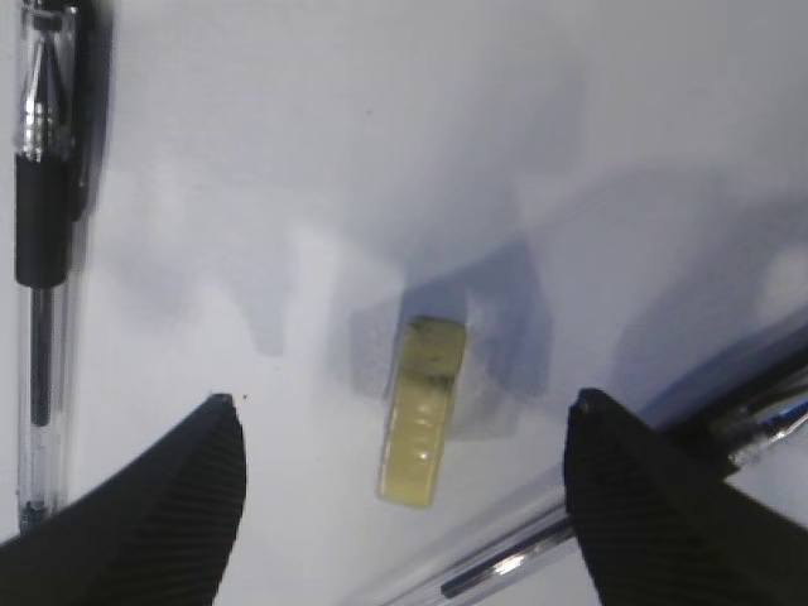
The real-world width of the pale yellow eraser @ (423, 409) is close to 1 centimetre.
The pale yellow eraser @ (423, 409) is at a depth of 12 centimetres.
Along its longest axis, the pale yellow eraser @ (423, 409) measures 4 centimetres.
